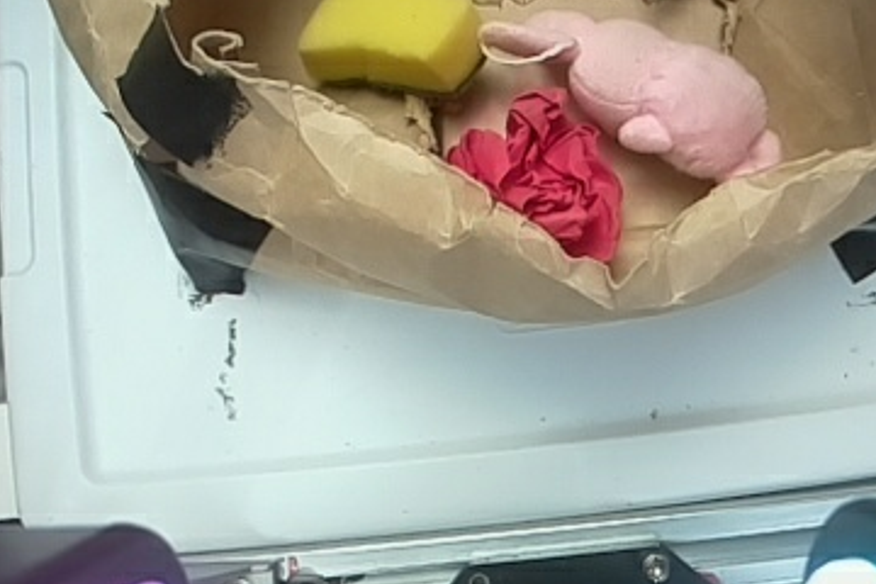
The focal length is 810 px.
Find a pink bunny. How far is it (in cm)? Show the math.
Position in the image: (658, 93)
Edges: (484, 26), (780, 144)
Size in pixels = √((780 − 484)² + (144 − 26)²) = 319 px
True size ≈ 10.3 cm
Distance from the camera = focal length × true size ÷ size in pixels = 810 × 10.3 ÷ 319 = 26.2 cm
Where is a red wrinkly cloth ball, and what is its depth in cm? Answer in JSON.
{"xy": [546, 171], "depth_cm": 26.1}
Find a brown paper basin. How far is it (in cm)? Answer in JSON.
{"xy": [373, 237], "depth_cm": 17.7}
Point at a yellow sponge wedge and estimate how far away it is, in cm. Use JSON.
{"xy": [388, 27], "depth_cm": 25.7}
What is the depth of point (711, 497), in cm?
28.7
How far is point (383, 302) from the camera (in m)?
0.30
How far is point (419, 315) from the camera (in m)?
0.29
